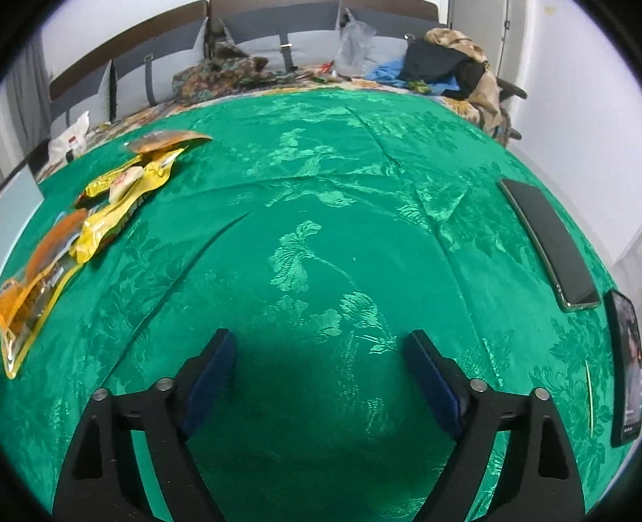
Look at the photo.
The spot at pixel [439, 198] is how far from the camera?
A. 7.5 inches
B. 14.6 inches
A
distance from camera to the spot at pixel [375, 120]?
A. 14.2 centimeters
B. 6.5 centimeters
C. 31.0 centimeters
C
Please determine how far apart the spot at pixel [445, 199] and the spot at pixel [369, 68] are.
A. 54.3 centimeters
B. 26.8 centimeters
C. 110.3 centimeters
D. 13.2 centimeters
C
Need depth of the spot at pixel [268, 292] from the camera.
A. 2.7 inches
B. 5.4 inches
B
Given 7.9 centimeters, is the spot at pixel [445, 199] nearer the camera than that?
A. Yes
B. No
B
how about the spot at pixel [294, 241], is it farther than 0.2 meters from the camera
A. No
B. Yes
A
